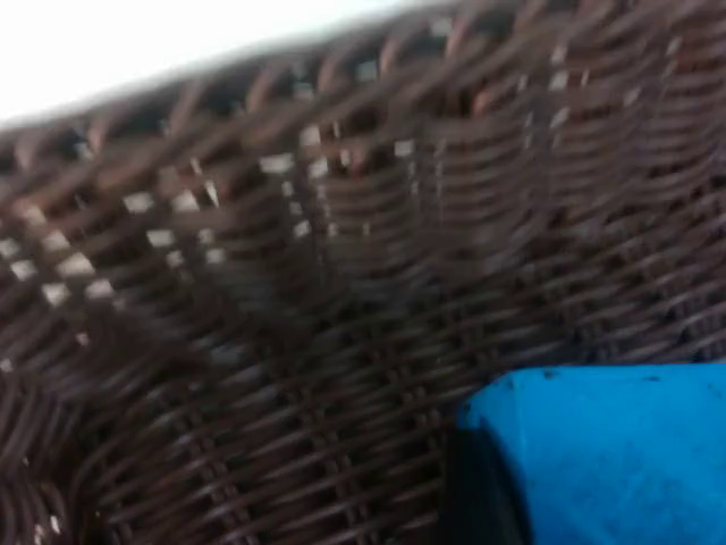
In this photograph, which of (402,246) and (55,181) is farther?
(402,246)

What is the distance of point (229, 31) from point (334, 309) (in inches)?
3.44

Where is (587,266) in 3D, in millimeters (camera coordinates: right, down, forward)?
(52, -4, 164)

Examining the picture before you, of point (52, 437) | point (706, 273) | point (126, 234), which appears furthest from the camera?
point (706, 273)

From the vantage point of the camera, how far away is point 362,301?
0.518 ft

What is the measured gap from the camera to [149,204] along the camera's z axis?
114 millimetres

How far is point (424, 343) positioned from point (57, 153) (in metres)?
0.085

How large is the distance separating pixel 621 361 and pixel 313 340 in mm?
70

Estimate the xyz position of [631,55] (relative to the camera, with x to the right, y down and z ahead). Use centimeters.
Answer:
(4.7, -4.1, 12.5)

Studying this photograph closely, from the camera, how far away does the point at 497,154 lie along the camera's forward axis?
13.5 cm

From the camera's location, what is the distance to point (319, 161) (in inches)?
4.67

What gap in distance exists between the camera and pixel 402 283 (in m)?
0.158

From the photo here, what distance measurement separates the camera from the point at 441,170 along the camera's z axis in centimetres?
13.3

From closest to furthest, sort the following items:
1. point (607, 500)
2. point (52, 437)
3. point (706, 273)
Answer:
point (607, 500)
point (52, 437)
point (706, 273)

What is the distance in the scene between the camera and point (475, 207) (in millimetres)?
147

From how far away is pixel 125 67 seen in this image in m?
0.187

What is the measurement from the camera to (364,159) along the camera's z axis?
122 millimetres

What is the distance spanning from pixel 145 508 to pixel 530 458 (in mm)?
88

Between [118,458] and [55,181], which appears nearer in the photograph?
[55,181]

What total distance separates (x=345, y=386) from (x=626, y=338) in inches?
2.56

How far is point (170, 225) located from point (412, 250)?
54 millimetres

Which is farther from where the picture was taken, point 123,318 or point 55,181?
point 123,318

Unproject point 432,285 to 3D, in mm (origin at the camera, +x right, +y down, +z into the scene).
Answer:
(15, 0, 160)
